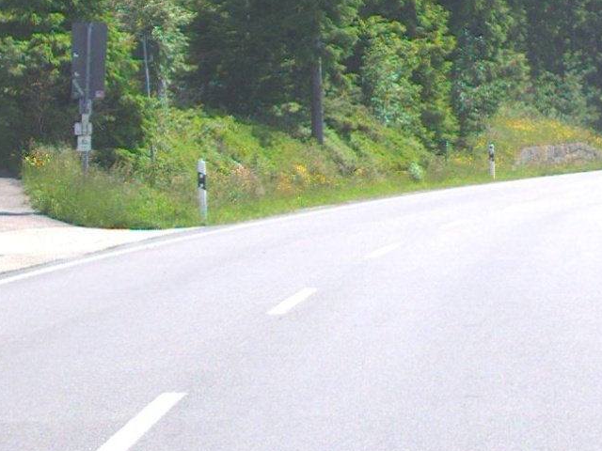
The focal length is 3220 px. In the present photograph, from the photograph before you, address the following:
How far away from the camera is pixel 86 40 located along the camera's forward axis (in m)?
58.4

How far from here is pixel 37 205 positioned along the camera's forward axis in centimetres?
5335

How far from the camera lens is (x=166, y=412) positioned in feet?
54.4

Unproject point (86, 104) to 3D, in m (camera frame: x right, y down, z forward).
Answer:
(-3.91, -2.19, 58.68)

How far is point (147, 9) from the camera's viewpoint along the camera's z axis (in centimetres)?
6158

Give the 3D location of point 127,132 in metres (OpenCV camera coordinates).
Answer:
(-3.17, -1.70, 59.02)

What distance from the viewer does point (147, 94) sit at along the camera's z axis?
59.2 meters

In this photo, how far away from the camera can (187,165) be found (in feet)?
202

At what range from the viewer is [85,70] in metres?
58.0

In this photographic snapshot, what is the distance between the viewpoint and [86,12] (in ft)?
193

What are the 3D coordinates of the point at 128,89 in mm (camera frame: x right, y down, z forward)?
(-2873, -2247, 53692)

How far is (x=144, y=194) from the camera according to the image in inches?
2095
